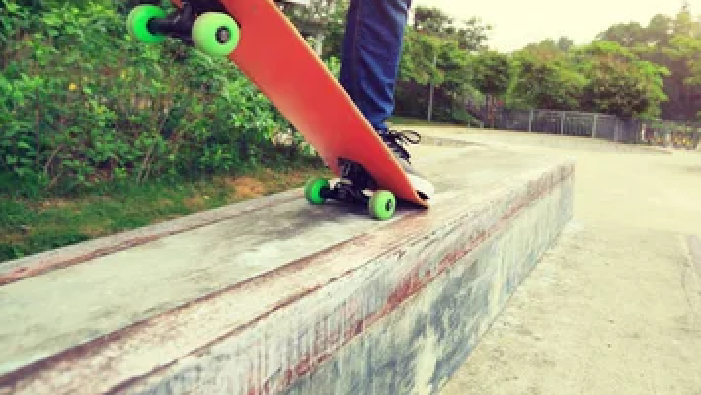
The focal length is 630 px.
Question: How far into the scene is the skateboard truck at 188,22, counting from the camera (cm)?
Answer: 92.1 cm

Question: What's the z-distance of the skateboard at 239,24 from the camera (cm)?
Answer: 98.4 cm

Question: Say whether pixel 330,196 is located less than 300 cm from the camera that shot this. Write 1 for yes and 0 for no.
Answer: 1

